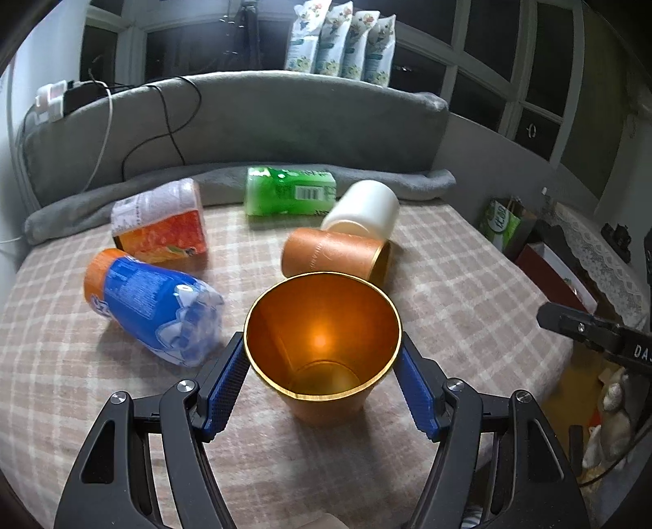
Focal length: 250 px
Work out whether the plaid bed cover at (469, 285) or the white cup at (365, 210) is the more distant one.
The plaid bed cover.
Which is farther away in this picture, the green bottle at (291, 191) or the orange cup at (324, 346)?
The green bottle.
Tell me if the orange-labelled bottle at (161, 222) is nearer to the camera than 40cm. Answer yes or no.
Yes.
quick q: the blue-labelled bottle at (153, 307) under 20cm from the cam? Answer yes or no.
Yes.
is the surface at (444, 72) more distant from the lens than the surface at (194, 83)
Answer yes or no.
Yes.
